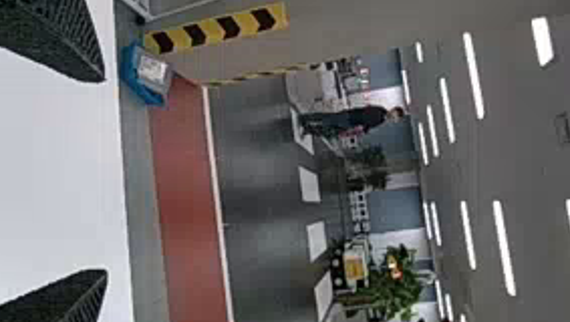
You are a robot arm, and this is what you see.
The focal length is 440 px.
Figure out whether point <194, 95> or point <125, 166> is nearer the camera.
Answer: Point <125, 166>.
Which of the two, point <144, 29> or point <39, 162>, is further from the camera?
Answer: Point <144, 29>.
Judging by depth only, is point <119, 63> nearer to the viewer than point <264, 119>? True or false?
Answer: True.
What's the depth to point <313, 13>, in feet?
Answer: 7.3 ft.
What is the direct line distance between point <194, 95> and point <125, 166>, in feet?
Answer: 3.7 ft.
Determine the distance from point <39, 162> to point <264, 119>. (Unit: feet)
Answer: 15.5 ft.
